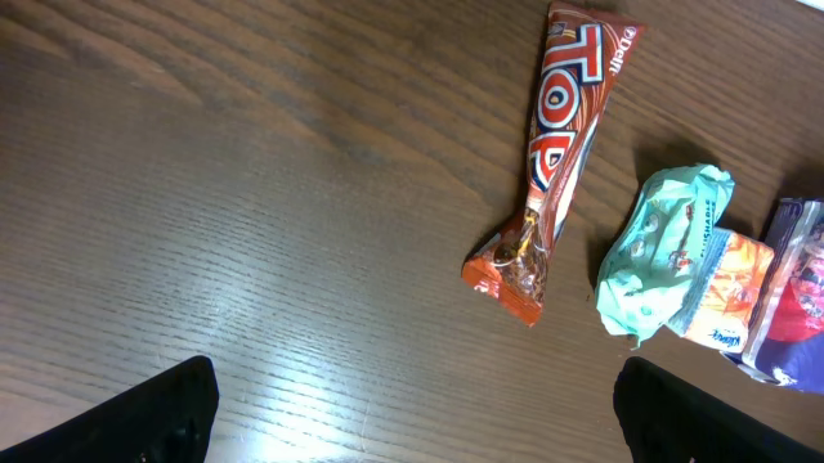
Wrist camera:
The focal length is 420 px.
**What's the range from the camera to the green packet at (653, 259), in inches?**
roughly 9.5 inches

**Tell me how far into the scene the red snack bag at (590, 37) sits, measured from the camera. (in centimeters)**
roughly 21.0 centimeters

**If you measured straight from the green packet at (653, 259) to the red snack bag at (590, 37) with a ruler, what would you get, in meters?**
roughly 0.128 meters

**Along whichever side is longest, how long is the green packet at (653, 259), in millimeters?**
roughly 109 millimeters

